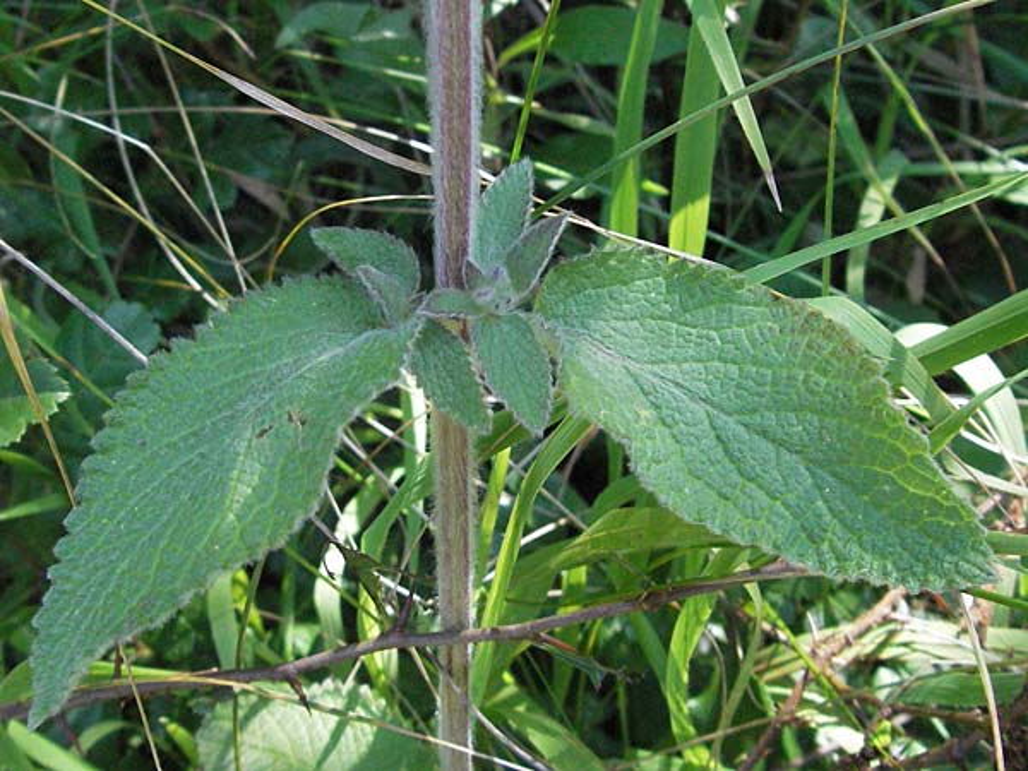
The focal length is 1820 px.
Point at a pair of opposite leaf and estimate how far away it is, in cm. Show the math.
Pixel: (619, 357)
Endpoints: (84, 466), (886, 391)
Span in the image = √((886 − 84)² + (466 − 391)²) = 805 px
Physical span ≈ 12.4 cm
Distance = focal length × physical span ÷ span in the image = 1820 × 12.4 ÷ 805 = 28.0 cm
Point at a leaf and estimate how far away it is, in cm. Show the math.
Pixel: (756, 420)
Endpoints: (550, 273), (986, 578)
Span in the image = √((986 − 550)² + (578 − 273)²) = 532 px
Physical span ≈ 8.2 cm
Distance = focal length × physical span ÷ span in the image = 1820 × 8.2 ÷ 532 = 28.1 cm
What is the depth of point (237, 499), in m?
0.268
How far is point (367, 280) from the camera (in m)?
0.292
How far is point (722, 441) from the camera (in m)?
0.283
